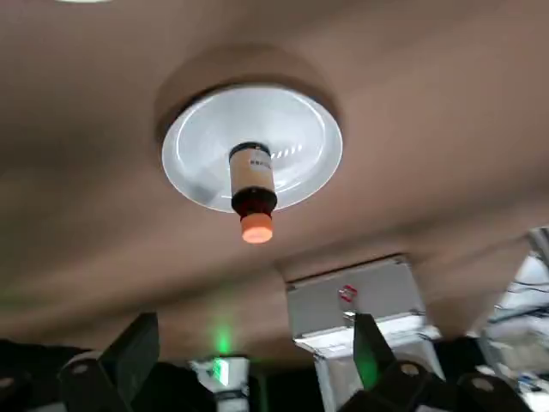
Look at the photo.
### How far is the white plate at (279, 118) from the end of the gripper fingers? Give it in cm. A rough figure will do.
21

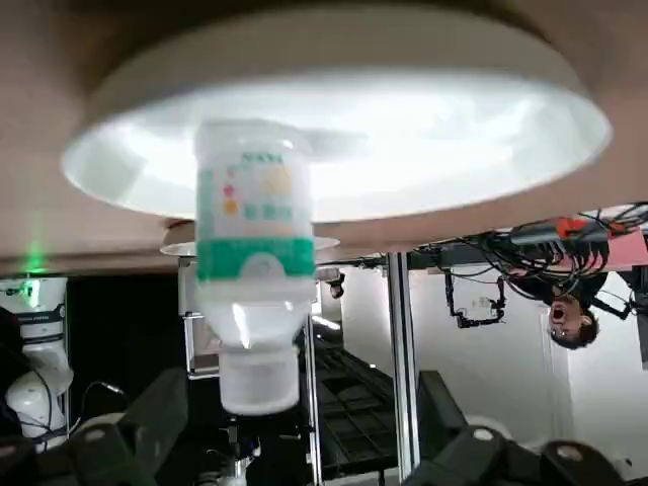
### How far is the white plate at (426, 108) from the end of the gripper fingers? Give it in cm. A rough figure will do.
11

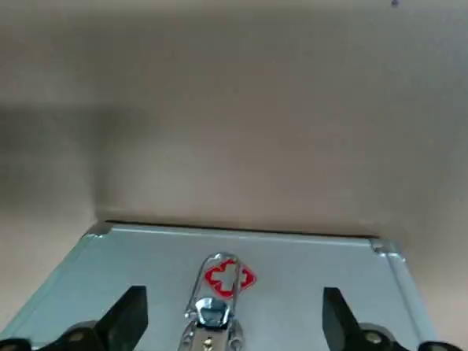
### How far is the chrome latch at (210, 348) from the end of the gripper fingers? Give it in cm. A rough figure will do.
3

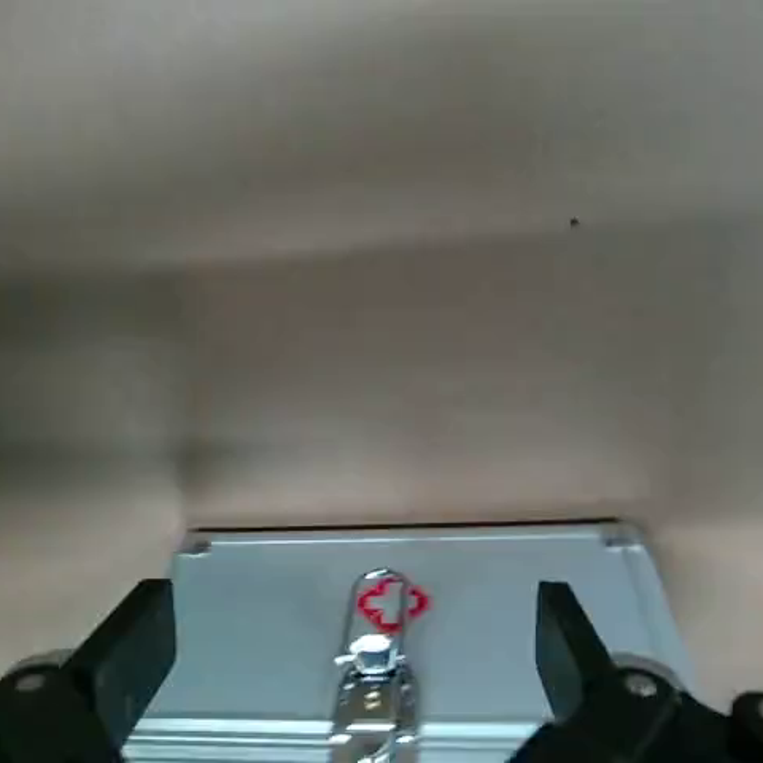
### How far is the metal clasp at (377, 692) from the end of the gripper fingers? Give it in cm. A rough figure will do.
10

